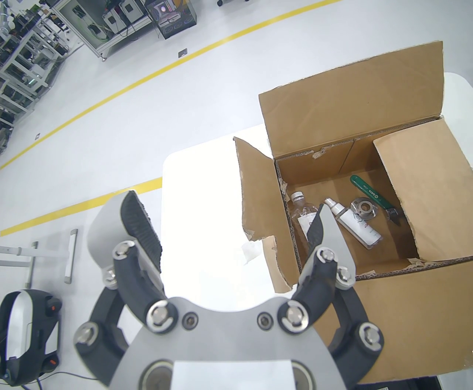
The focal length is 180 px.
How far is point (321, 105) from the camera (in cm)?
30.2
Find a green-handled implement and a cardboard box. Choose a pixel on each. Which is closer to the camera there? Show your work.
Green-handled implement: pixel (394, 214), depth ≈ 38.3 cm
Cardboard box: pixel (368, 118), depth ≈ 30.0 cm
Compare the depths: 30.0 < 38.3
Answer: cardboard box
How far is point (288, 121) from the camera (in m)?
0.323
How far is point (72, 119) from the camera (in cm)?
234.0
